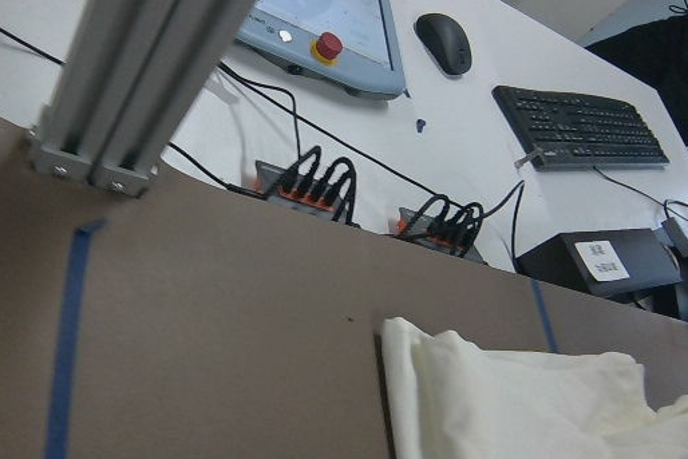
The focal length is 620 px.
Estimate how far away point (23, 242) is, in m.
0.334
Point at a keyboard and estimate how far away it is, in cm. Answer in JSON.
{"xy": [581, 129], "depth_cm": 101.4}
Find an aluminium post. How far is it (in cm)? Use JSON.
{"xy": [167, 43], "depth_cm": 29.0}
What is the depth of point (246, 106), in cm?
63.9
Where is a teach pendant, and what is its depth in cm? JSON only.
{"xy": [327, 22], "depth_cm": 74.2}
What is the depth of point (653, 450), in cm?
45.4
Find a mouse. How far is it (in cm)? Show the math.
Location: (443, 43)
Endpoints: (426, 13), (467, 71)
Size in the image = √((467 − 426)² + (71 − 13)²) = 71 px
Real size ≈ 10.5 cm
Depth = focal length × real size / size in the image = 620 × 10.5 / 71 = 91.7 cm
